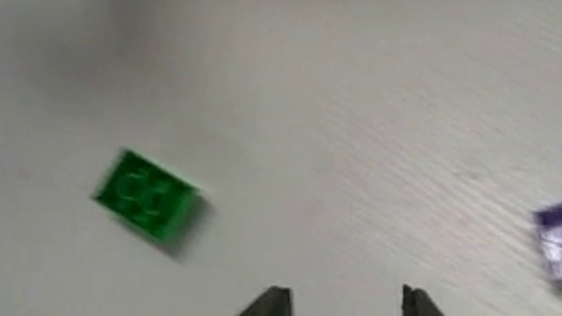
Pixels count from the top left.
If the green brick at (142, 193) swapped spots with whatever lies at the centre of the frame, would the centre item head left or right? Format: JSON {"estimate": "left"}
Using clock directions with 12 straight ahead, is the green brick at (142, 193) nearer 3 o'clock or 9 o'clock for someone in front of the camera facing it? Format: JSON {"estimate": "3 o'clock"}
